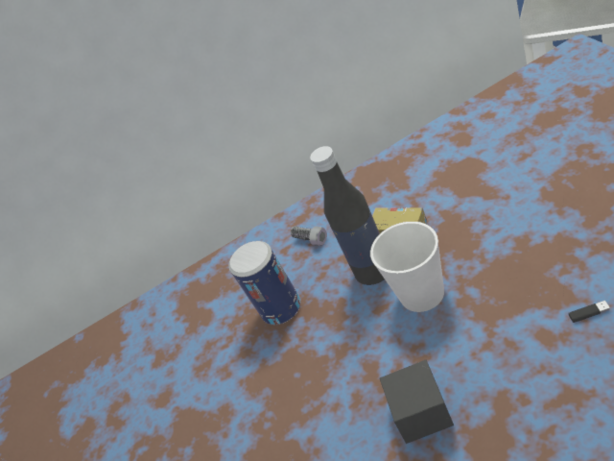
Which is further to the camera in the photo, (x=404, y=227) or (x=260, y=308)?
(x=260, y=308)

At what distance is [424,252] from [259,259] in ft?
0.752

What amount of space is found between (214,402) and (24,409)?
0.354 meters

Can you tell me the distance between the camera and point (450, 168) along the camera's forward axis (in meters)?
1.070

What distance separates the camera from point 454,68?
138.3 cm

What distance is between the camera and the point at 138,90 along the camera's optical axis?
45.06 inches

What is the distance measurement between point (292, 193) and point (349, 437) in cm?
69.1

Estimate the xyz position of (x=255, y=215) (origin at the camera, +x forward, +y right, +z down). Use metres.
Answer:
(1.386, -0.111, -0.032)

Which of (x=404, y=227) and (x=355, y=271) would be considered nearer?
(x=404, y=227)

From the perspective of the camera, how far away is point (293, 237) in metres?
1.075

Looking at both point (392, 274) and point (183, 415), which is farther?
point (183, 415)

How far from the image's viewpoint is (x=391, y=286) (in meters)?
0.861

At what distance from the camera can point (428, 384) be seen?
29.26 inches

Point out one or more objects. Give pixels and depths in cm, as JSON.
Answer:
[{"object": "cup", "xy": [407, 254], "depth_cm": 90.3}, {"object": "bolt", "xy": [310, 234], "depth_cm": 103.9}]

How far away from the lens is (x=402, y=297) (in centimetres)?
86.9

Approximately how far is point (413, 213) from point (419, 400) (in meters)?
0.335

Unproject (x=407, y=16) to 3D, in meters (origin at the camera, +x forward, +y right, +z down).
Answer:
(1.273, 0.198, -0.422)

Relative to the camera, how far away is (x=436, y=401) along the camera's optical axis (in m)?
0.724
